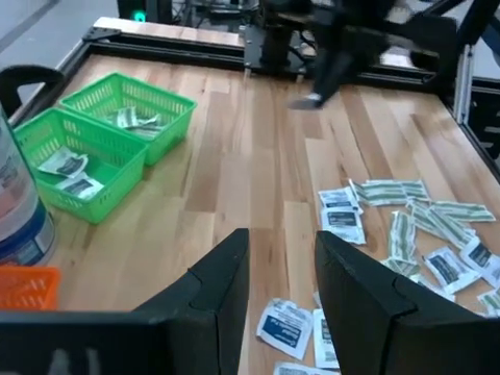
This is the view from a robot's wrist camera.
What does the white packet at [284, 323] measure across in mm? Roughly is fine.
50
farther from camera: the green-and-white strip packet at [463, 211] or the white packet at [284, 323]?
green-and-white strip packet
